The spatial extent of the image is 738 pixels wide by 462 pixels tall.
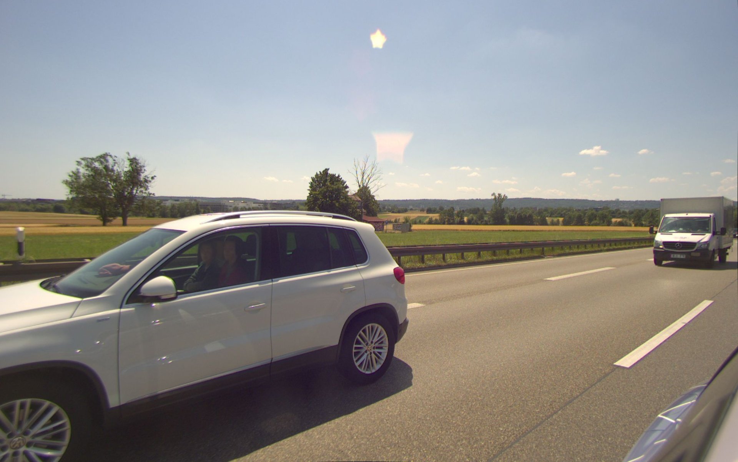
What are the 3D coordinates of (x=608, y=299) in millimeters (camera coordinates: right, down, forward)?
(5227, 1503, 8157)

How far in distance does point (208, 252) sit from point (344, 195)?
2875 inches

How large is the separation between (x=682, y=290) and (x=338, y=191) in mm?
67196

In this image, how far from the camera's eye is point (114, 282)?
3.07 m

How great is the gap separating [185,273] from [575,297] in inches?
318

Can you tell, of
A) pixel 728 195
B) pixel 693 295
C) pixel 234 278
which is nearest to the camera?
pixel 234 278

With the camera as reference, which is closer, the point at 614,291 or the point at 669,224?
the point at 614,291

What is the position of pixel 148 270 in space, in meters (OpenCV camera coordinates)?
(-1.95, 0.38, 3.45)

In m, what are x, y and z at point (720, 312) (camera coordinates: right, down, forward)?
(6.51, 1.50, 6.96)

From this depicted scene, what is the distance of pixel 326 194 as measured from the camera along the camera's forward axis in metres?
79.5

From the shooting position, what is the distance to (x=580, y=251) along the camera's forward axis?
23.7 m

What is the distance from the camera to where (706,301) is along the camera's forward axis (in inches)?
315

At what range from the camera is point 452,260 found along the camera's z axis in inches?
618

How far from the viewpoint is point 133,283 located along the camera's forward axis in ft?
9.71

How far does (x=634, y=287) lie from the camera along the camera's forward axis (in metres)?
9.97

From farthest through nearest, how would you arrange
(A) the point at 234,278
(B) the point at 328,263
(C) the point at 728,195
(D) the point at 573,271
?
(C) the point at 728,195 > (D) the point at 573,271 > (A) the point at 234,278 > (B) the point at 328,263

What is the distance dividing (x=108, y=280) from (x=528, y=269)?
13679 mm

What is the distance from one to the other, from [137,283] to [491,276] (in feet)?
35.5

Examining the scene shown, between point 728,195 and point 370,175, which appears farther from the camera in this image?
point 370,175

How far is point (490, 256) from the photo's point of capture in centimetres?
1754

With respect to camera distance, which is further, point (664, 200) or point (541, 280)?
point (664, 200)

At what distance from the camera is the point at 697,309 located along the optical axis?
7191 mm

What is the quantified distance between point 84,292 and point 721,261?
24069mm
